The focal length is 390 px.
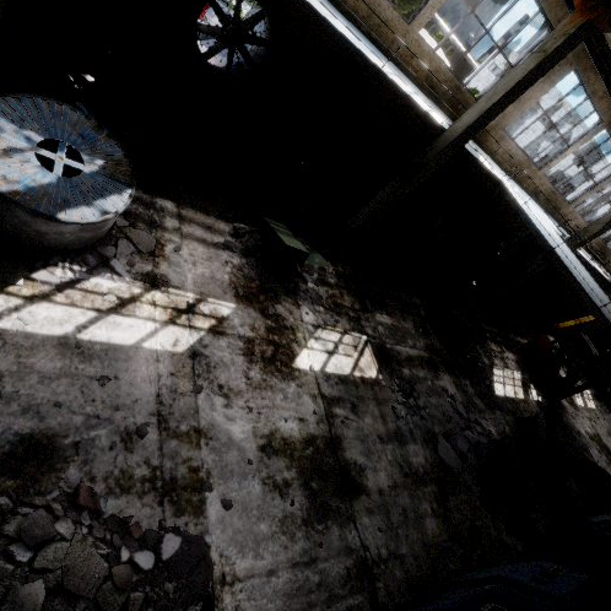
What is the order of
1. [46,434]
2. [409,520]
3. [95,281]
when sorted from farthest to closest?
[409,520] > [95,281] > [46,434]

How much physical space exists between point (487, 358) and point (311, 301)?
9.04 m

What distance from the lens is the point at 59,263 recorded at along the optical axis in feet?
18.5

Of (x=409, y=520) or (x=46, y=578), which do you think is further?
(x=409, y=520)

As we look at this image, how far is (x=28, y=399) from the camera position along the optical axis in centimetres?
446

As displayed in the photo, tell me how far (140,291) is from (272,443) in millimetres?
3294

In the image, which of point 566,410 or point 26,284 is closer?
point 26,284

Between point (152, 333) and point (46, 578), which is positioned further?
point (152, 333)

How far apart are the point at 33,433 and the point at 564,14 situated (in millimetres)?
16408

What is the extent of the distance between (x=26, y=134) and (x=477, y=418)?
12.4m

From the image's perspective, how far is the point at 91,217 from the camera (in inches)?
210

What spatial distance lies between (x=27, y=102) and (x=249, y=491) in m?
6.35

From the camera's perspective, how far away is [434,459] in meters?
9.21

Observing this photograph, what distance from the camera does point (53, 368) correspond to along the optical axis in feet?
15.8

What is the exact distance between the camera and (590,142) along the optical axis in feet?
163

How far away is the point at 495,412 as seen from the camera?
12.8m

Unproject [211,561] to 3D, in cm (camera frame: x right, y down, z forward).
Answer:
(-116, 316, 485)

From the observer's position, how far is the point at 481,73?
187 feet

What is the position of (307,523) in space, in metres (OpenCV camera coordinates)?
(0.02, 3.32, 6.05)

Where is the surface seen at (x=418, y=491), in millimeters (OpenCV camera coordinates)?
(2315, 3814, 8210)

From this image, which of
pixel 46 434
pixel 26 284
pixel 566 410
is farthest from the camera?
pixel 566 410

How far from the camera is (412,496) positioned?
8.00 metres

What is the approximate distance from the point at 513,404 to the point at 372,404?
26.7 feet
